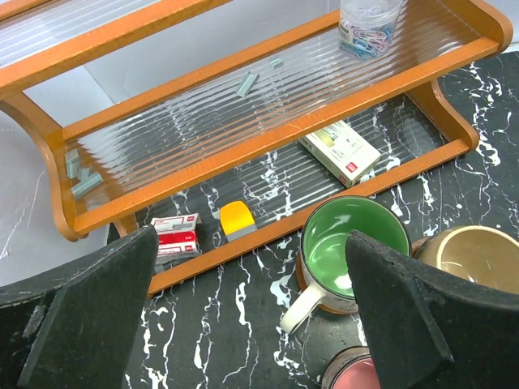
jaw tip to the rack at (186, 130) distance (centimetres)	23
